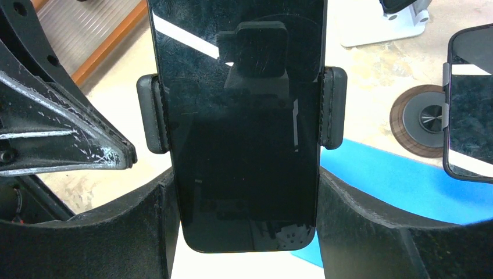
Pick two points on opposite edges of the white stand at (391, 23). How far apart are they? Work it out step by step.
Physical size ≈ 11.4 cm
Opposite edges: (336, 23), (425, 23)
Apparent size = 425 - 336 = 89 px
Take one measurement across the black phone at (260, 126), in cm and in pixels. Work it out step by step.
Physical size ≈ 6.8 cm
Opposite edges: (167, 126), (319, 126)
Apparent size = 319 - 167 = 152 px
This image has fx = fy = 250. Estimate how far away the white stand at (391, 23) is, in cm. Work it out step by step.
Depth = focal length · physical size / apparent size = 250 · 11.4 / 89 = 32.0 cm
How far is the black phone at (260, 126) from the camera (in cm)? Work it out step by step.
Depth = focal length · physical size / apparent size = 250 · 6.8 / 152 = 11.2 cm
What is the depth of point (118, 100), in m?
0.388
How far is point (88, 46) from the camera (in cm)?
40.9
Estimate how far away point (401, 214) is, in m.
0.075
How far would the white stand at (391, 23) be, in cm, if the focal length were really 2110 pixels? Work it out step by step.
Depth = focal length · physical size / apparent size = 2110 · 11.4 / 89 = 270.3 cm
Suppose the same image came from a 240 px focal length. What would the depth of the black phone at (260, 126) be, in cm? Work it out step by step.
Depth = focal length · physical size / apparent size = 240 · 6.8 / 152 = 10.7 cm
